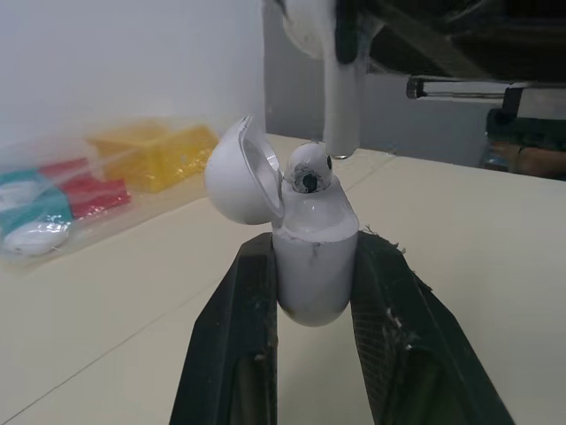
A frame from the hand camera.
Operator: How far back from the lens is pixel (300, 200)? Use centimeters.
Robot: That's 7.9 cm.
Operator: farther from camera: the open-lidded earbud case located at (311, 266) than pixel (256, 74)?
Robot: no
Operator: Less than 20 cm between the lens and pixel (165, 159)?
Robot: no
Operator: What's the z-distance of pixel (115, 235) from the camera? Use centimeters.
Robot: Looks like 38.1 cm.
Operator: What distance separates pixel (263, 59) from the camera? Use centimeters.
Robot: It's about 84.7 cm away.
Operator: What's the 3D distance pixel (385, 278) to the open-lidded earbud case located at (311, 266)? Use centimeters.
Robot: I get 1.6 cm.
